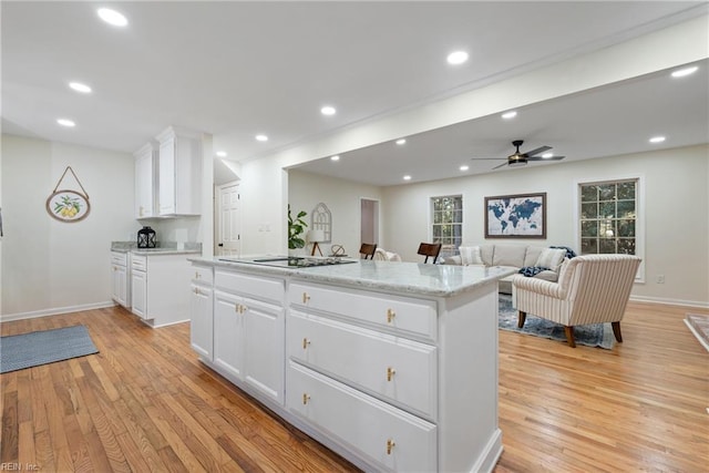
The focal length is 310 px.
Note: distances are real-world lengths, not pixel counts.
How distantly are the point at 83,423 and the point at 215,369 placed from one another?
0.82 metres

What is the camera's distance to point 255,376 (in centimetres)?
202

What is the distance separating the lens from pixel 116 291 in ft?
15.6

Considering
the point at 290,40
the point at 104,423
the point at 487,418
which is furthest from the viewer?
the point at 290,40

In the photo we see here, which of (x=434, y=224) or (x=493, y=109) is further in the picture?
(x=434, y=224)

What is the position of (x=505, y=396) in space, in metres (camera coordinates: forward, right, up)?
(2.16, 1.05, -1.11)

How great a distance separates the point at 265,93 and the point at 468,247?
5.01 metres

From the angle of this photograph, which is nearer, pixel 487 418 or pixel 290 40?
pixel 487 418

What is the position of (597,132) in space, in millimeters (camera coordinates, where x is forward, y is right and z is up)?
(4074, 3201, 1371)

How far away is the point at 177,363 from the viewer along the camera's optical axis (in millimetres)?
2729

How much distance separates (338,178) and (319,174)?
0.59 meters

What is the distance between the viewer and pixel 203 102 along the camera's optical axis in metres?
3.27

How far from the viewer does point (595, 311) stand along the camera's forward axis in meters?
3.08

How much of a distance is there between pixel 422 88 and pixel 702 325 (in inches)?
164

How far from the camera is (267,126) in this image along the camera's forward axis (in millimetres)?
4008

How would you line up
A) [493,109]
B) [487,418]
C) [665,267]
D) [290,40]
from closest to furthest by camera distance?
[487,418], [290,40], [493,109], [665,267]

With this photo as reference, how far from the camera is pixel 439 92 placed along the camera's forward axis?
3010 millimetres

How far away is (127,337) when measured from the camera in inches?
136

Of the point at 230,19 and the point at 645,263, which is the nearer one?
the point at 230,19

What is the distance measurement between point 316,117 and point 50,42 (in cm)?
229

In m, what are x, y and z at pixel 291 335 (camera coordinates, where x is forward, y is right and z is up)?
(1.75, -0.35, -0.56)

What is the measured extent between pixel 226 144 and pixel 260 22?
304 cm

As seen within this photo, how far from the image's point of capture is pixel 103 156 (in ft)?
16.1
